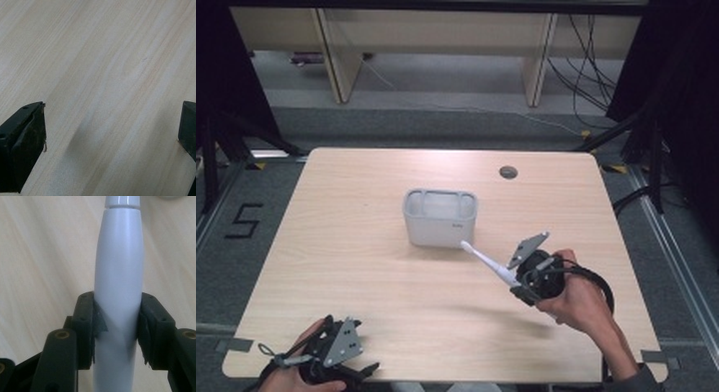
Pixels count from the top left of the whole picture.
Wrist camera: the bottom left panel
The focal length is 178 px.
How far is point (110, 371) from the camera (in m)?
0.093
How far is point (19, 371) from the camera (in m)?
0.062
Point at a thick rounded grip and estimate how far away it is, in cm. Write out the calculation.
Position in the image: (118, 277)
Edges: (94, 293), (140, 294)
Size in the image = √((140 - 94)² + (294 - 293)²) = 46 px
Real size ≈ 2.3 cm
Depth = focal length · real size / size in the image = 178 · 2.3 / 46 = 8.9 cm
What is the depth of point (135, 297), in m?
0.085
